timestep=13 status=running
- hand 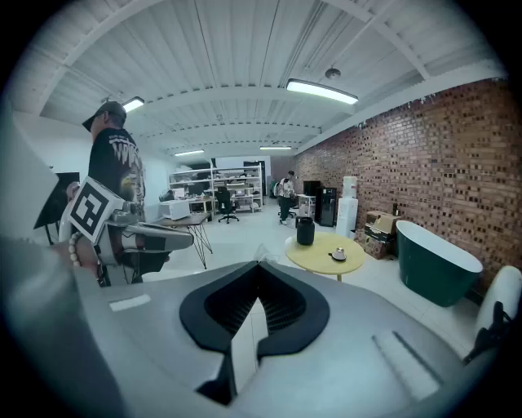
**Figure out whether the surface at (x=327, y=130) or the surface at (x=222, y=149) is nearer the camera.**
the surface at (x=327, y=130)

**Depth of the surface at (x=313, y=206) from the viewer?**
around 3.62 m

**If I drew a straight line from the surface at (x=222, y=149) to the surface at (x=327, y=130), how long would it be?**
around 3.83 m

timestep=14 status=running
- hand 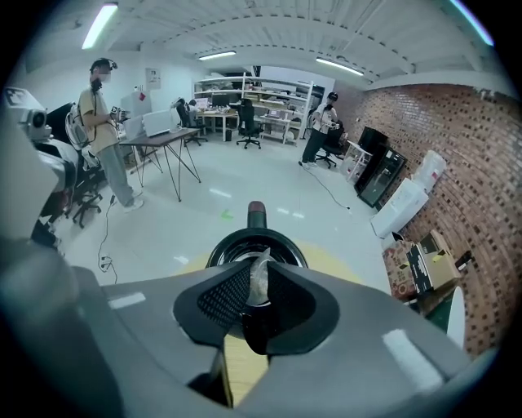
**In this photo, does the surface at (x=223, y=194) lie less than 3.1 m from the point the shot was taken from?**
yes

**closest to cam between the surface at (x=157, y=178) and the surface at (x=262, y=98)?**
the surface at (x=157, y=178)

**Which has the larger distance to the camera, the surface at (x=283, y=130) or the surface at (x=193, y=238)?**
the surface at (x=283, y=130)

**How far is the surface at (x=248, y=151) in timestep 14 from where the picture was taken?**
around 2.73 m

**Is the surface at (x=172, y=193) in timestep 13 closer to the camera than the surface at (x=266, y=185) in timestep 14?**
no

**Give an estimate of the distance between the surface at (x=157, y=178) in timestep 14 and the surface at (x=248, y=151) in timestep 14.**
around 1.95 m

